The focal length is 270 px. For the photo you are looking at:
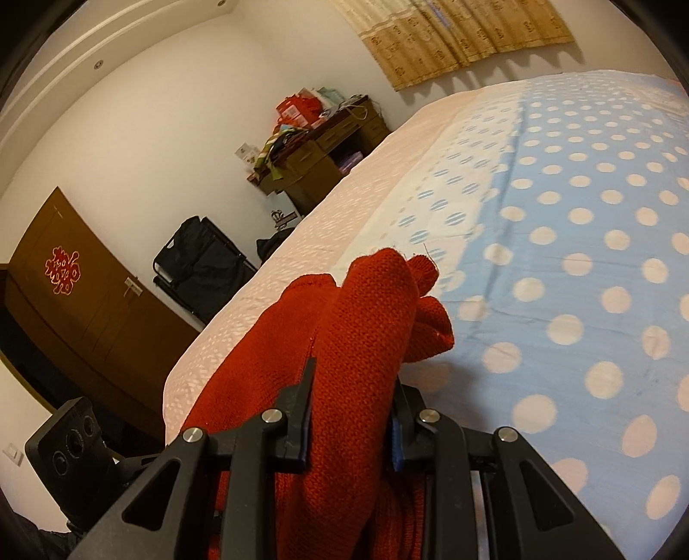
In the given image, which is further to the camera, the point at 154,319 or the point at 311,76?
the point at 311,76

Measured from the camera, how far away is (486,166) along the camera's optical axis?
345 millimetres

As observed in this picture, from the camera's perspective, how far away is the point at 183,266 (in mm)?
1590

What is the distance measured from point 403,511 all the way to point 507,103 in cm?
80.5

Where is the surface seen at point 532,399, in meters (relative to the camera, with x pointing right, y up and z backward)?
(0.125, -0.070, -0.136)

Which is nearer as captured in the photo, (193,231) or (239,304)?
(239,304)

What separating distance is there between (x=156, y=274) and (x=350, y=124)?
74.71 inches

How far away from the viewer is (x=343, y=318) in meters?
0.098

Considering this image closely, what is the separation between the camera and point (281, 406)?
8.5cm

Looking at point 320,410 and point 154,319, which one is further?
point 154,319

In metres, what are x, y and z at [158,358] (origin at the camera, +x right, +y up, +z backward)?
(-1.369, -0.462, -1.515)

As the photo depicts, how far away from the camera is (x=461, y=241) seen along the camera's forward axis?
282 millimetres

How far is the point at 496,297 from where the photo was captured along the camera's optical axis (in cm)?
20.8

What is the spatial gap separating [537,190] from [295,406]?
1.137ft

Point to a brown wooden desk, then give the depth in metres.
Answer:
[318,164], 1.693 metres

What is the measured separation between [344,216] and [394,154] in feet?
0.918

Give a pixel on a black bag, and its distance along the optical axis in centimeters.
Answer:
[202,263], 164.6 centimeters

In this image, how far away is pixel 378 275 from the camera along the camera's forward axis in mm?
101

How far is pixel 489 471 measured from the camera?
6.1cm
